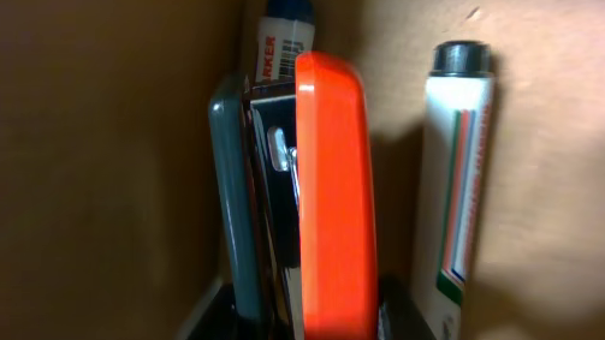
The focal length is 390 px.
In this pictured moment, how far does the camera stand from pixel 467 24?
4.09 inches

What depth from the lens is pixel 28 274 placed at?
71 mm

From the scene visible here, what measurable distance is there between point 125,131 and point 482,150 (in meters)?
0.086

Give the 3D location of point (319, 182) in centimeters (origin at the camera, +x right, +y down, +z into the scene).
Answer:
(0.3, 0.2, 6.6)

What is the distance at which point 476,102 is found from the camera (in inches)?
3.80

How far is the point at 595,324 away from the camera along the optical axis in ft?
0.369

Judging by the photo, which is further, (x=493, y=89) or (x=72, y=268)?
(x=493, y=89)

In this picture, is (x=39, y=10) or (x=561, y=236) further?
(x=561, y=236)

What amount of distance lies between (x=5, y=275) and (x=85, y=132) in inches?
1.12

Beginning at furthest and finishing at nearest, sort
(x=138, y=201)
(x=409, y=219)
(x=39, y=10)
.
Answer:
(x=409, y=219) → (x=138, y=201) → (x=39, y=10)

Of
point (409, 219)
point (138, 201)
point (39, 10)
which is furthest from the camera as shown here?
point (409, 219)

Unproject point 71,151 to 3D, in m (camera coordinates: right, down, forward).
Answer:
(-0.042, -0.003, 0.071)

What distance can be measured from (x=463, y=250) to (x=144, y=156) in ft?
0.279

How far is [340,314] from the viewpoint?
2.74 inches

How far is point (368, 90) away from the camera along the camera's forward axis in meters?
0.114

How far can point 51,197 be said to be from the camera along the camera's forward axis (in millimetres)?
70

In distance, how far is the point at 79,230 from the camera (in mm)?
77

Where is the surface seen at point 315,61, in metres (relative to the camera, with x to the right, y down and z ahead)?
(0.002, -0.019, 0.067)

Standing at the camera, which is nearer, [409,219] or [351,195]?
[351,195]

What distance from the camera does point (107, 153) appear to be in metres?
0.079

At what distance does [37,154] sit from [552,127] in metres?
0.119

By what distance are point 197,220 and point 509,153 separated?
3.64 inches

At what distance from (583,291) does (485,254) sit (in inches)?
1.13
